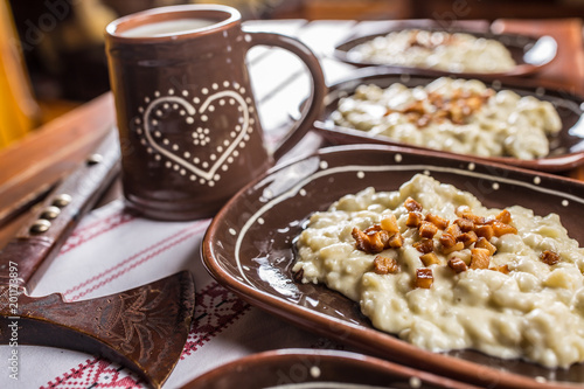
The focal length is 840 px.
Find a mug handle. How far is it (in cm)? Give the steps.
Position in the image: (315, 85)
Edge pixels: (285, 35), (303, 137)
Span in pixels = √((303 − 285)² + (137 − 35)²) = 104 px
Actual span ≈ 6.7 cm
Depth = focal length × actual span ÷ span in pixels = 840 × 6.7 ÷ 104 = 54.1 cm
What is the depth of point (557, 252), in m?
0.452
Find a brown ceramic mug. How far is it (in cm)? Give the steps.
Position in the image: (193, 108)
Edge pixels: (193, 5), (193, 217)
Span in pixels = 217 − 5 = 212 px
Actual span ≈ 13.1 cm
Depth = focal length × actual span ÷ span in pixels = 840 × 13.1 ÷ 212 = 51.9 cm
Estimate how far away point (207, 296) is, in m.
0.479
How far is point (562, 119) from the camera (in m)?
0.611
